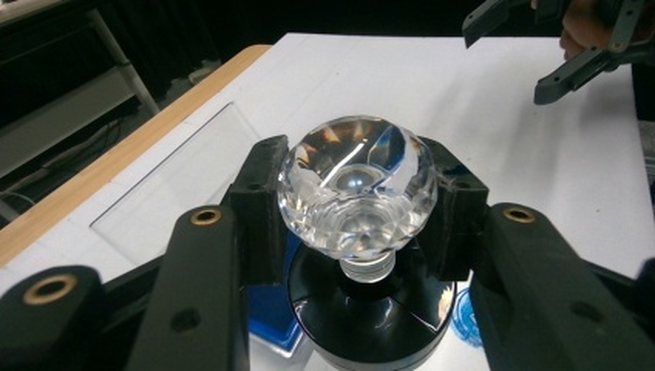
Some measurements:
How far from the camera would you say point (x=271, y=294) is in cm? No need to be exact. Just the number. 23
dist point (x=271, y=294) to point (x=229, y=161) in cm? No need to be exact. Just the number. 11
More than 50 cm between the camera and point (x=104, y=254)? nope
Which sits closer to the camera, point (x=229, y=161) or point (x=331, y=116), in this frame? point (x=229, y=161)
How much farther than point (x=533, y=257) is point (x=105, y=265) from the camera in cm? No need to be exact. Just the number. 23
